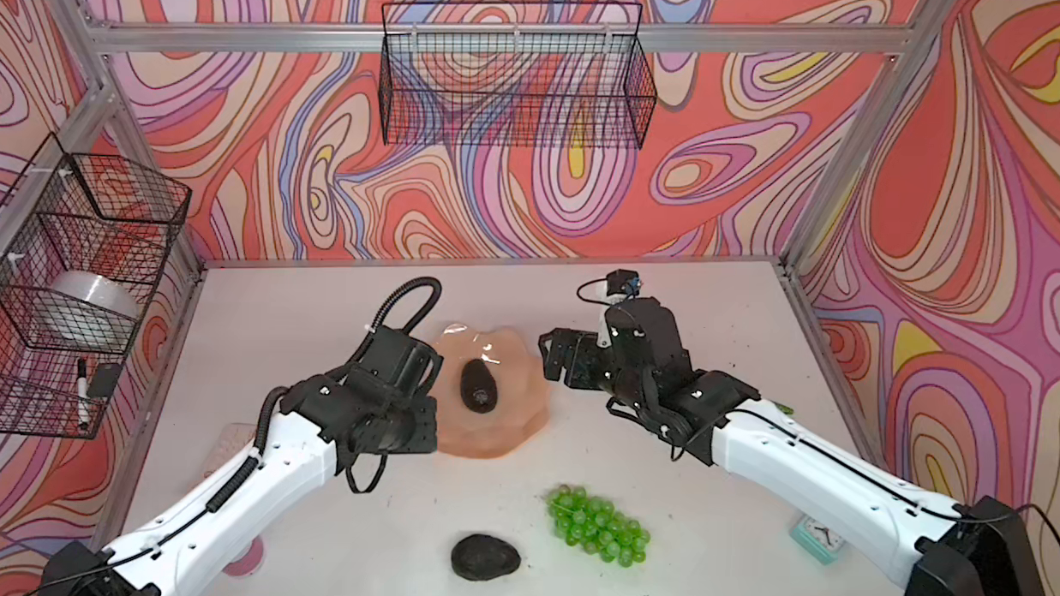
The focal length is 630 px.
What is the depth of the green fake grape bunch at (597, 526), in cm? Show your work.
Physical span: about 14.9 cm
Edge pixels: (546, 501), (648, 552)
Span in the image = sqrt((648 - 546)^2 + (552 - 501)^2) = 114 px
Distance = focal length * physical span / span in the image = 630 * 14.9 / 114 = 82.3 cm
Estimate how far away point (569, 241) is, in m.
1.252
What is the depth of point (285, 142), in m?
1.075
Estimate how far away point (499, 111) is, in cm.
104.0
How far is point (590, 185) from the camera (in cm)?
115.7
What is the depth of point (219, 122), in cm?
103.9
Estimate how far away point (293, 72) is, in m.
0.983
